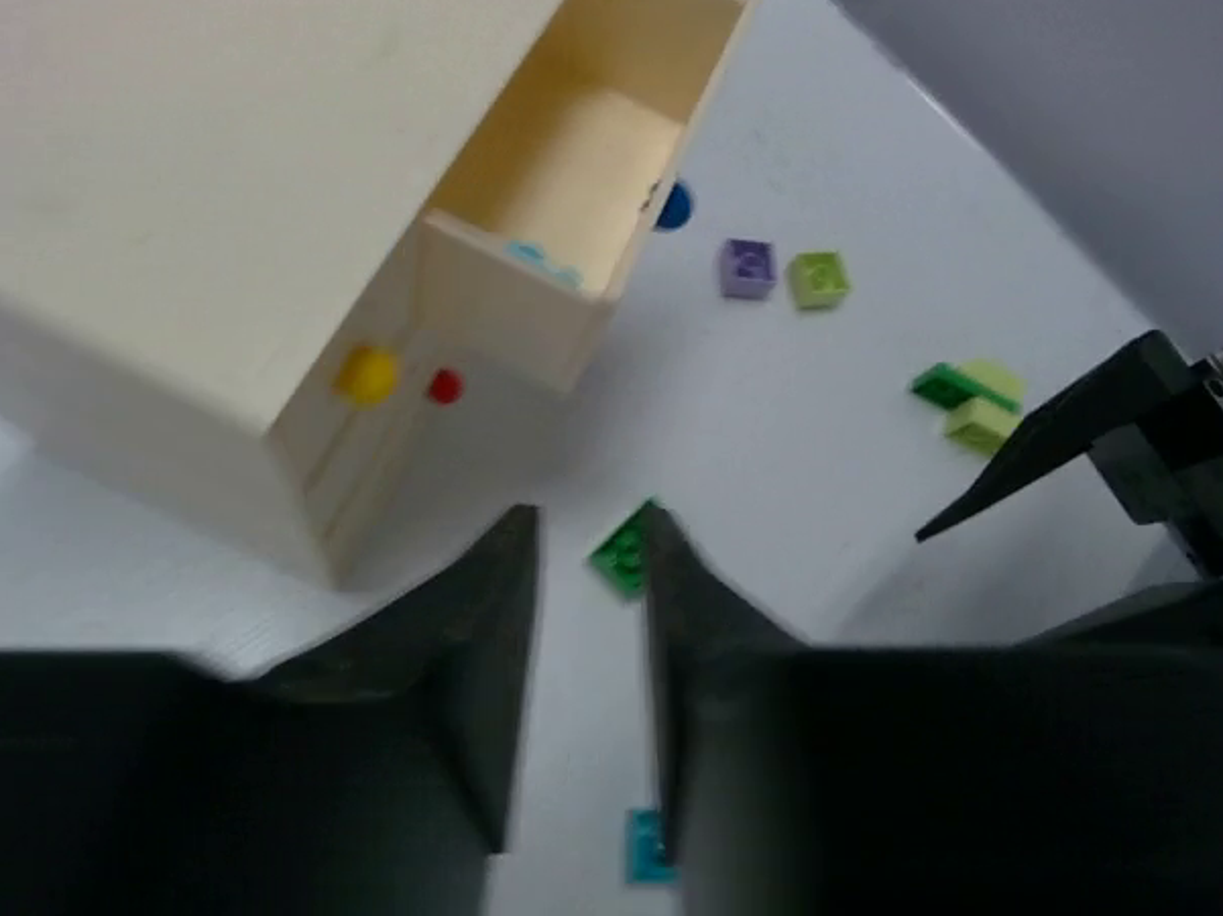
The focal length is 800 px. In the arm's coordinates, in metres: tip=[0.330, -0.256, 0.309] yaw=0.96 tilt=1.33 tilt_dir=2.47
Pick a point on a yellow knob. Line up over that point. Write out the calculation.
Yellow knob: pixel (373, 371)
Going straight down, the gripper lands at: (464, 700)
Error right in the image ~ -0.050 m
Error up in the image ~ 0.073 m
Image right, in the arm's axes = (cos(yaw), sin(yaw)) = (cos(0.96), sin(0.96)) = (0.574, 0.819)
Image up, in the arm's axes = (-sin(yaw), cos(yaw)) = (-0.819, 0.574)
Move = error right * image right + error up * image up = -0.050 * (0.574, 0.819) + 0.073 * (-0.819, 0.574) = (-0.088, 0.001) m
New position = tip + move = (0.330, -0.256) + (-0.088, 0.001) = (0.242, -0.255) m
Distance to move = sqrt((-0.088)**2 + 0.001**2) = 0.088 m
Lined up already (within 0.02 m)? 0.088 >= 0.02, so no
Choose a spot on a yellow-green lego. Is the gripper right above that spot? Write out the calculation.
Yellow-green lego: pixel (979, 422)
Going straight down, the gripper lands at: (464, 700)
Error right in the image ~ 0.309 m
Error up in the image ~ 0.177 m
Image right, in the arm's axes = (cos(yaw), sin(yaw)) = (cos(0.96), sin(0.96)) = (0.574, 0.819)
Image up, in the arm's axes = (-sin(yaw), cos(yaw)) = (-0.819, 0.574)
Move = error right * image right + error up * image up = 0.309 * (0.574, 0.819) + 0.177 * (-0.819, 0.574) = (0.032, 0.355) m
New position = tip + move = (0.330, -0.256) + (0.032, 0.355) = (0.362, 0.099) m
Distance to move = sqrt(0.032**2 + 0.355**2) = 0.356 m
Lined up (within 0.02 m)? 0.356 >= 0.02, so no
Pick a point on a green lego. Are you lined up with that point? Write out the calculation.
Green lego: pixel (817, 273)
Going straight down, the gripper lands at: (464, 700)
Error right in the image ~ 0.210 m
Error up in the image ~ 0.280 m
Image right, in the arm's axes = (cos(yaw), sin(yaw)) = (cos(0.96), sin(0.96)) = (0.574, 0.819)
Image up, in the arm's axes = (-sin(yaw), cos(yaw)) = (-0.819, 0.574)
Move = error right * image right + error up * image up = 0.210 * (0.574, 0.819) + 0.280 * (-0.819, 0.574) = (-0.109, 0.333) m
New position = tip + move = (0.330, -0.256) + (-0.109, 0.333) = (0.221, 0.077) m
Distance to move = sqrt((-0.109)**2 + 0.333**2) = 0.350 m
Lined up (within 0.02 m)? 0.350 >= 0.02, so no
